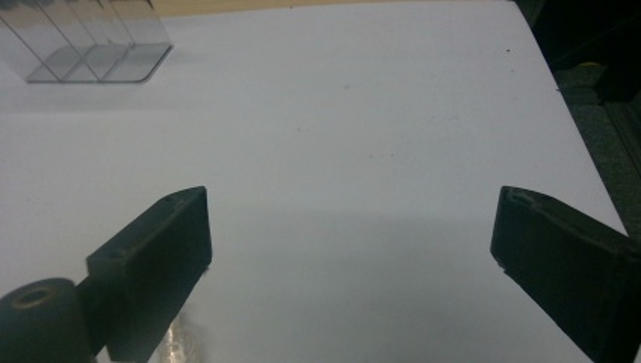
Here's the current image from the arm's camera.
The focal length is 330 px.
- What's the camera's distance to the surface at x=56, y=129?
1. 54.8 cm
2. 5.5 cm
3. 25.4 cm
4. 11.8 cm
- 3
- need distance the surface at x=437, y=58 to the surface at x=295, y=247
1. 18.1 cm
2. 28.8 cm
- 1
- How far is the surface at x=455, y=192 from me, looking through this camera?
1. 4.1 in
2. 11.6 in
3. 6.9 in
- 3
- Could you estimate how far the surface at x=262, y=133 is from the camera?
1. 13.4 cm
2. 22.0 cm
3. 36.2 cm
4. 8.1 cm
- 2
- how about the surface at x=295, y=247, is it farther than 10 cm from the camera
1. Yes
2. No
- 1
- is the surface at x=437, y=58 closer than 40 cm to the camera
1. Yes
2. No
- 1
